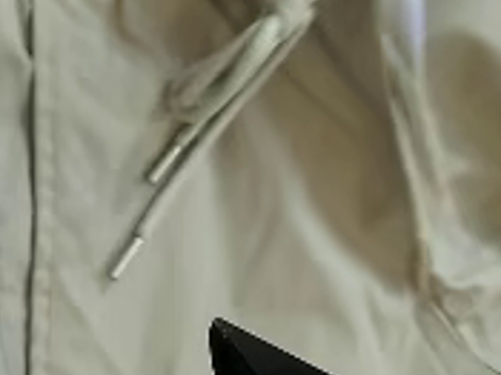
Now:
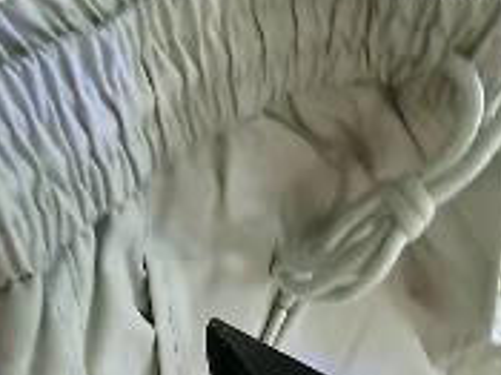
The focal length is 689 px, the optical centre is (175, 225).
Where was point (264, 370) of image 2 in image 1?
on the gripper
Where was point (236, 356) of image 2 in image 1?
on the gripper
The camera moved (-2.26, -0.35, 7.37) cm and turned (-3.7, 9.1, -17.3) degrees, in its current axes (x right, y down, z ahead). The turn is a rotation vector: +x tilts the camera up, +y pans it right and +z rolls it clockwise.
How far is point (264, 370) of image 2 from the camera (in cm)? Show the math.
Same point in image 1: it moves with the camera, so can't triangulate
Estimated depth ≈ 13.4 cm
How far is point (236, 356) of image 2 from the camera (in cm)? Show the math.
Same point in image 1: it moves with the camera, so can't triangulate
Estimated depth ≈ 14.5 cm
